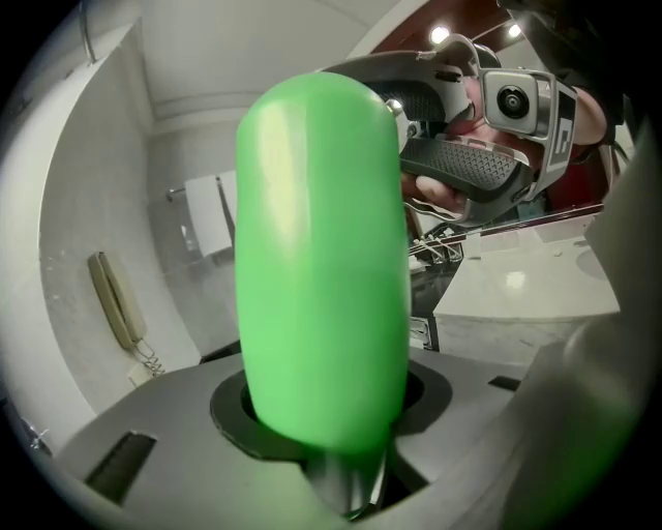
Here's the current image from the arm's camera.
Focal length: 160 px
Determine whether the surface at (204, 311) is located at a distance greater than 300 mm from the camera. Yes
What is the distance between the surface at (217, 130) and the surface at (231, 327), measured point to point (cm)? 110.9 cm
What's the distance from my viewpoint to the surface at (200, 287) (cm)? 56.6 cm
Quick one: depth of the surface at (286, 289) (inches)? 1.7 in
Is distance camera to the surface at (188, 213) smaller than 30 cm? No
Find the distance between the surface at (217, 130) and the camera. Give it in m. 0.649 m
